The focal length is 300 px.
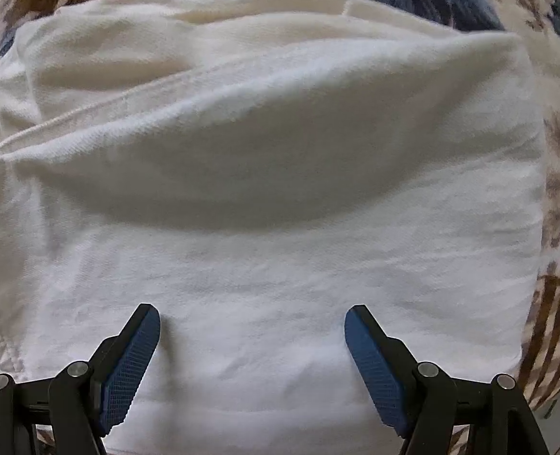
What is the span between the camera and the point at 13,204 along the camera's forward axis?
109 mm

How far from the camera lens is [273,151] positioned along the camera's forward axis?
11.9cm

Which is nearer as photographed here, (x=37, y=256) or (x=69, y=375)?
(x=69, y=375)

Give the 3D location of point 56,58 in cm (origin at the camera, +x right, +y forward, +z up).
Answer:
(-11.6, 10.4, 9.2)

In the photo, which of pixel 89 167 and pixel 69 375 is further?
pixel 89 167

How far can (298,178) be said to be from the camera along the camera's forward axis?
0.123 metres

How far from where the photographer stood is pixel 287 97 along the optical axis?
4.22 inches

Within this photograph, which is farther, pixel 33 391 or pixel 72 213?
pixel 72 213

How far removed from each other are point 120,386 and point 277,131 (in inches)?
4.21

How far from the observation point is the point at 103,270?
0.389ft

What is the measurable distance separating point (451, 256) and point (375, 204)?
0.161ft

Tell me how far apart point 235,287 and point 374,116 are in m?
0.094

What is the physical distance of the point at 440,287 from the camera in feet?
0.418

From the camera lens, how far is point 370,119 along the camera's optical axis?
0.385 ft

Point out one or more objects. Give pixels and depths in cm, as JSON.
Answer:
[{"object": "cream pants", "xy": [253, 202], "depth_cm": 12.3}]

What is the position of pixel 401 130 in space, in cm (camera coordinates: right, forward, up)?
(5.5, 12.0, 4.3)

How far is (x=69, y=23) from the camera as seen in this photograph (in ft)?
0.335
